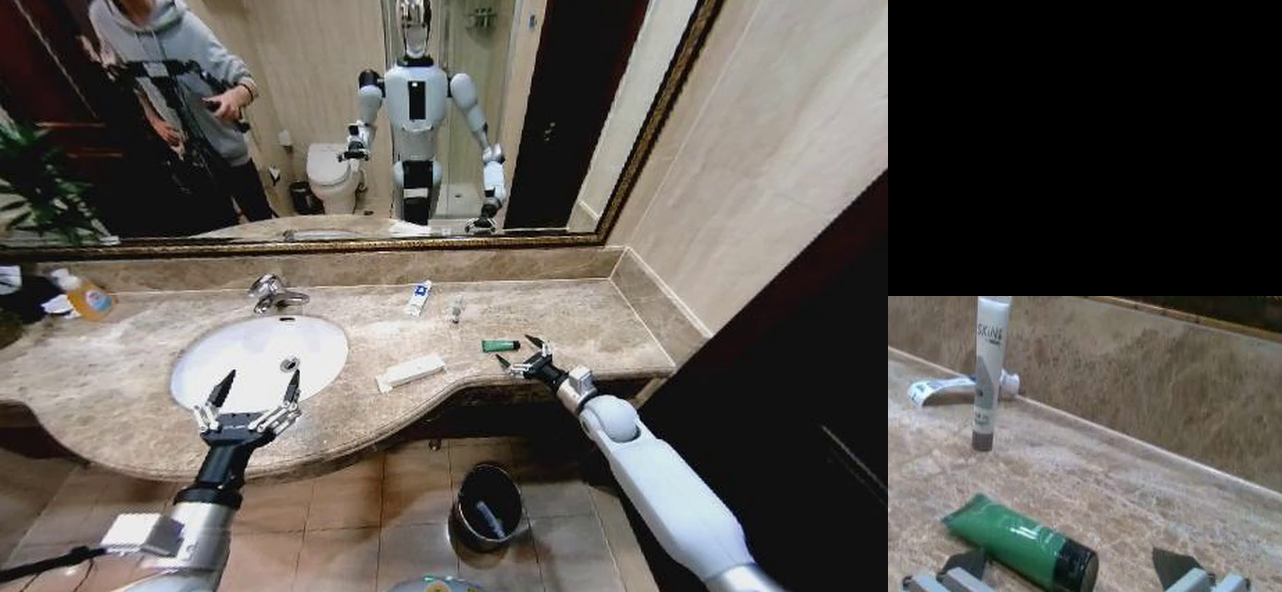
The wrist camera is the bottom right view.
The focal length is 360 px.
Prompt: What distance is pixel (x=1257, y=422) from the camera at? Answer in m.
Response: Approx. 0.421 m.

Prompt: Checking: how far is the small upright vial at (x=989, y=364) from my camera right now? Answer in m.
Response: Approx. 0.329 m.

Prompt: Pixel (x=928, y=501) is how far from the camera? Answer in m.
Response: Approx. 0.254 m.

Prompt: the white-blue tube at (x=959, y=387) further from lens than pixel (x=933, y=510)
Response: Yes.

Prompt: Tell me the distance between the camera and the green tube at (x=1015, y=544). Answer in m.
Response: Approx. 0.205 m.

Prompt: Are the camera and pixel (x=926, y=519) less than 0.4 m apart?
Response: Yes.

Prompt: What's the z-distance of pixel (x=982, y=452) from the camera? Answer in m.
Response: Approx. 0.346 m.

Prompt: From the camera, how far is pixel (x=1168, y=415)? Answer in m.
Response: Approx. 0.458 m.

